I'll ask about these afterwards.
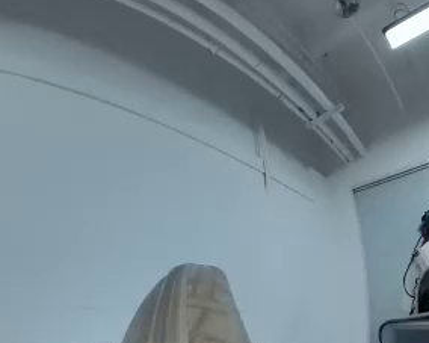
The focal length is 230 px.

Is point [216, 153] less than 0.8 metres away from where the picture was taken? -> no
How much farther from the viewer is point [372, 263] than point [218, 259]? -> approximately 0.92 metres
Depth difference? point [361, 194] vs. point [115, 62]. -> approximately 1.15 metres
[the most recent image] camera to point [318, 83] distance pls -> approximately 2.36 metres
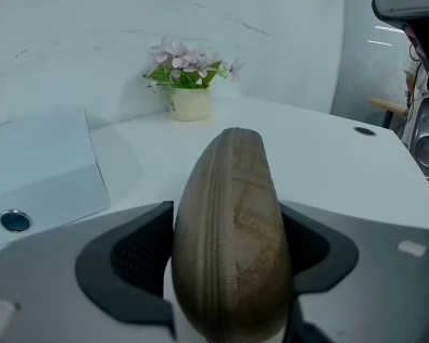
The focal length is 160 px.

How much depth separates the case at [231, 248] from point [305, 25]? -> approximately 0.80 metres
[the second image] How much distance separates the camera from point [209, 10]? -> approximately 0.34 metres
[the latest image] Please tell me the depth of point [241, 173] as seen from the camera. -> approximately 0.10 metres
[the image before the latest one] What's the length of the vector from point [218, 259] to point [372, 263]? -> approximately 1.96 metres
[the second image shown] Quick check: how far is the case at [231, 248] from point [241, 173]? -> approximately 0.04 metres
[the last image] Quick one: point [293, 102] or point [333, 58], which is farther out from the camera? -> point [333, 58]
